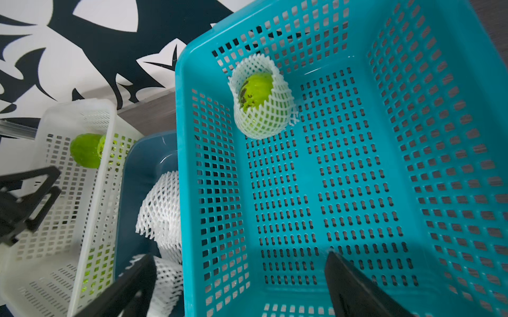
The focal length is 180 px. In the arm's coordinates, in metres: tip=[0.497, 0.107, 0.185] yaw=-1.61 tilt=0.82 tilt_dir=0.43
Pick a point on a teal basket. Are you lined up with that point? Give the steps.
Teal basket: pixel (412, 165)
Spot straight below the gripper: (298, 230)
Offset right in the picture ≈ 0.121 m
Offset up in the picture ≈ 0.068 m
Picture right, in the arm's axes = (cos(yaw), sin(yaw)) = (cos(-1.61), sin(-1.61)) = (-0.039, -0.999)
Picture up, in the arm's axes = (-sin(yaw), cos(yaw)) = (0.999, -0.039)
Move = offset right * picture right + offset up * picture up = 0.121 * (-0.039, -0.999) + 0.068 * (0.999, -0.039) = (0.063, -0.124) m
Goal = tip + move = (0.497, 0.107) + (0.063, -0.124) = (0.560, -0.017) m
Distance to move = sqrt(0.063^2 + (-0.124)^2) = 0.139 m
Lined up (within 0.02 m)? 0.139 >= 0.02, so no
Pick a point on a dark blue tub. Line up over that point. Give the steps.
Dark blue tub: pixel (143, 153)
Spot straight below the gripper: (298, 230)
Offset right in the picture ≈ -0.247 m
Offset up in the picture ≈ 0.110 m
Picture right, in the arm's axes = (cos(yaw), sin(yaw)) = (cos(-1.61), sin(-1.61)) = (-0.039, -0.999)
Picture up, in the arm's axes = (-sin(yaw), cos(yaw)) = (0.999, -0.039)
Move = offset right * picture right + offset up * picture up = -0.247 * (-0.039, -0.999) + 0.110 * (0.999, -0.039) = (0.120, 0.242) m
Goal = tip + move = (0.497, 0.107) + (0.120, 0.242) = (0.617, 0.349) m
Distance to move = sqrt(0.120^2 + 0.242^2) = 0.270 m
Lined up before the move (within 0.02 m)? 0.270 >= 0.02, so no
